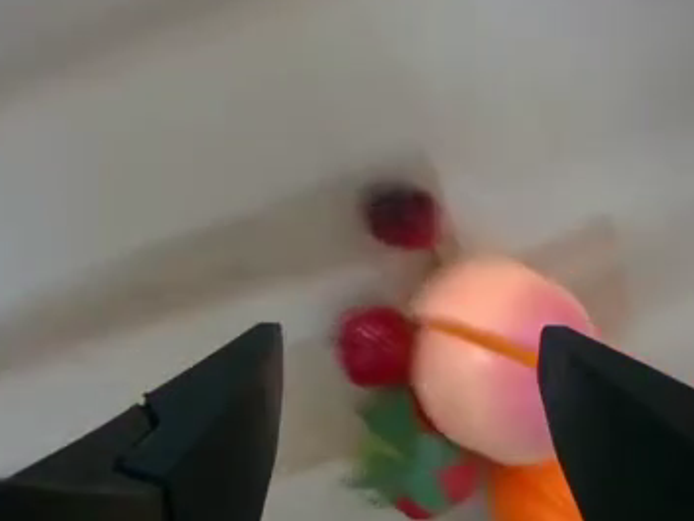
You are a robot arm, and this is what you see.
The distance between the lens and the round pink peach near (x=492, y=362) is 16 centimeters.
Comparing the point at (x=677, y=421) with the point at (x=488, y=207), the nearer to the camera is the point at (x=677, y=421).
Measured point to point, the point at (x=488, y=207) and the red strawberry near (x=409, y=474) are 8 centimeters apart.
The extra depth of the point at (x=521, y=229) over the point at (x=248, y=337) is 9 centimeters.
Going straight from the round pink peach near (x=492, y=362) to the point at (x=248, y=337) covers 8 centimeters.
The 3D distance between the point at (x=301, y=449) and the point at (x=109, y=407) comes to 6 centimeters.
The depth at the red strawberry near (x=409, y=474) is 18 centimeters.
